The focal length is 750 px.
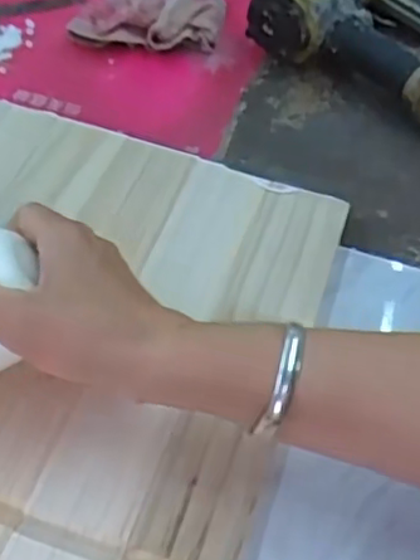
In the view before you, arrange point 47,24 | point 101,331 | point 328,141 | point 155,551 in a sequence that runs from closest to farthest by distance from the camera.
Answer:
point 101,331 → point 155,551 → point 328,141 → point 47,24

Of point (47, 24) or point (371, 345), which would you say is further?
point (47, 24)

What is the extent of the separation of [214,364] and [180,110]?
1.115 ft

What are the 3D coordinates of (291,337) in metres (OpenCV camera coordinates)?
(0.039, 0.028, 0.360)

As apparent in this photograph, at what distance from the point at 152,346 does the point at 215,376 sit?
0.032 meters

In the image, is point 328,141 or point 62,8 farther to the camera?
point 62,8

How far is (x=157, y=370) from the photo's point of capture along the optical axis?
35.0 cm

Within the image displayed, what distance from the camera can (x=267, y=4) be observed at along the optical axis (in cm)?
60.4

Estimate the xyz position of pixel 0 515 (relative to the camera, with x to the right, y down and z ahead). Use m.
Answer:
(-0.109, 0.123, 0.396)

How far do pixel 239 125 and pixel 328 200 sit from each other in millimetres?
118

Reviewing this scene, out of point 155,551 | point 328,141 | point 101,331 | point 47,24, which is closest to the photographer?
point 101,331

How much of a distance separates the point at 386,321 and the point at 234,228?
0.123m

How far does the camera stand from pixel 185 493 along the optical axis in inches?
15.74

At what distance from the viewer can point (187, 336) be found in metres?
0.353

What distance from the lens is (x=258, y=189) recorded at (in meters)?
0.529

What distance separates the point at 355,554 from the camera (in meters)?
0.394

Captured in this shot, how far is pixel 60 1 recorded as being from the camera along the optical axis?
68.6 cm

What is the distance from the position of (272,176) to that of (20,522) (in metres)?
0.301

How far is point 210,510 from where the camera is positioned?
1.303 feet

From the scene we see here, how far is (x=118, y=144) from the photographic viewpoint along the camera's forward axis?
55.2 cm

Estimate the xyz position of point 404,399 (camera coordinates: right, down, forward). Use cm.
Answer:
(8.6, 5.3, 32.9)

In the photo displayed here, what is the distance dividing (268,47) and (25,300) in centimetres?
36.8
